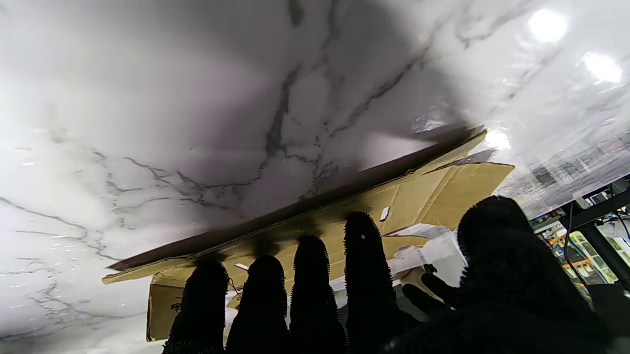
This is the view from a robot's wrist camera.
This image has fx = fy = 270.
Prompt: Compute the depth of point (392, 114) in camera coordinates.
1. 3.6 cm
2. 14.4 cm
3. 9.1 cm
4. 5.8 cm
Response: 3. 9.1 cm

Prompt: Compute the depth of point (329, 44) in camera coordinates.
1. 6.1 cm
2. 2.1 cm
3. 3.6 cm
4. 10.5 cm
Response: 1. 6.1 cm

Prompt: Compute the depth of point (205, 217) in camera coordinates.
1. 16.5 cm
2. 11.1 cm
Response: 2. 11.1 cm

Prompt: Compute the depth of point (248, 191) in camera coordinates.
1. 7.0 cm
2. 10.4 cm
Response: 2. 10.4 cm

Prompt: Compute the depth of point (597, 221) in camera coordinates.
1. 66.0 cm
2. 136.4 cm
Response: 1. 66.0 cm

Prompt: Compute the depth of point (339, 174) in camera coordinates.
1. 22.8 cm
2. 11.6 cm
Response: 2. 11.6 cm

